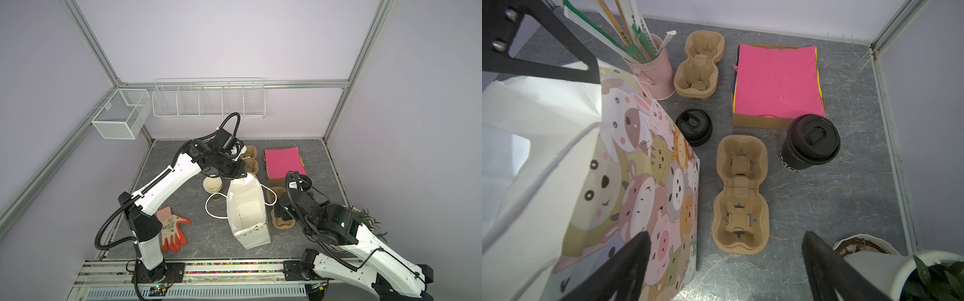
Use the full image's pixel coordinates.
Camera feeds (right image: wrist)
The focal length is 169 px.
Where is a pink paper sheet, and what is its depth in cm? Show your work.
Pixel: (776, 80)
Edge pixels: (737, 80), (817, 82)
Apparent size = √((817 − 737)² + (82 − 80)²) = 80 px
Actual size ≈ 19.9 cm
Distance from the camera = focal length × actual size / apparent size = 169 × 19.9 / 80 = 42.0 cm
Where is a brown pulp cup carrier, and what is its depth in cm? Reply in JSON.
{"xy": [739, 192], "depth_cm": 33.4}
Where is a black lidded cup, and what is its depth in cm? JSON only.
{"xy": [809, 142], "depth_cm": 29.0}
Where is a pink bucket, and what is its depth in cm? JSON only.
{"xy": [653, 75], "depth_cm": 39.2}
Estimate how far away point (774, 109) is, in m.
0.39
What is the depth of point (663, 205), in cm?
18.2
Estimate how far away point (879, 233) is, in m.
0.34
